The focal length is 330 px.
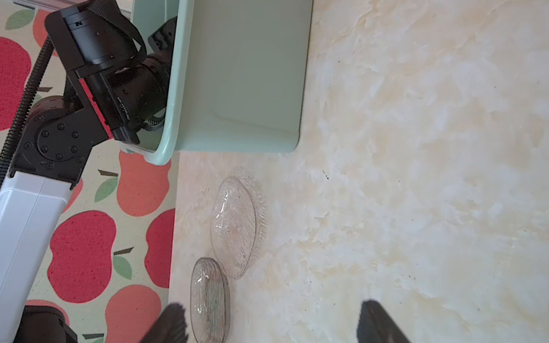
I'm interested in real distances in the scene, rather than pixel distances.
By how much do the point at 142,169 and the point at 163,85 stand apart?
535mm

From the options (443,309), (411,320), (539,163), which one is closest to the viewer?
(539,163)

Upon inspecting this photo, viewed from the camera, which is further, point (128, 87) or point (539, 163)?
point (128, 87)

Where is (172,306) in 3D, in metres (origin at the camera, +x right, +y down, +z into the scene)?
(-0.028, 0.034, 0.095)

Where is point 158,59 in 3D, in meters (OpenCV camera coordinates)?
(-0.133, -0.121, 0.367)

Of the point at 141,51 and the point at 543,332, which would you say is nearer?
the point at 543,332

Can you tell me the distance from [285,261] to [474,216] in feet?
0.85

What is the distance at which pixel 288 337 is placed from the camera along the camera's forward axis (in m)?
0.47

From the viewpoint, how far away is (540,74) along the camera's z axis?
0.798 ft

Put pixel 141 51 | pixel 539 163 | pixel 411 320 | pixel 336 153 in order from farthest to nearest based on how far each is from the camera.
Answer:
pixel 336 153 > pixel 141 51 > pixel 411 320 > pixel 539 163

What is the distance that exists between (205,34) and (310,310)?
33.1cm

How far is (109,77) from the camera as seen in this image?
320mm

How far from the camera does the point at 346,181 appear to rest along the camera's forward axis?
1.282ft

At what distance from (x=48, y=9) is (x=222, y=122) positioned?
63.9 cm

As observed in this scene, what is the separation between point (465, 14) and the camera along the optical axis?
0.28 meters

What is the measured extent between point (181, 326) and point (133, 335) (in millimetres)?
875

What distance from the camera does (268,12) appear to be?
39.4 centimetres

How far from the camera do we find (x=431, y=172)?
310 millimetres

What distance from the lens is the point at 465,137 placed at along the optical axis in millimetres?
285

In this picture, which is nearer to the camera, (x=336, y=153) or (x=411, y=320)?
(x=411, y=320)

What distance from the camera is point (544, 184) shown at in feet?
0.80

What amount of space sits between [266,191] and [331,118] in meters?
0.16

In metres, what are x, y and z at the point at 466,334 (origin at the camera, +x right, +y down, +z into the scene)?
(0.154, 0.121, 0.287)
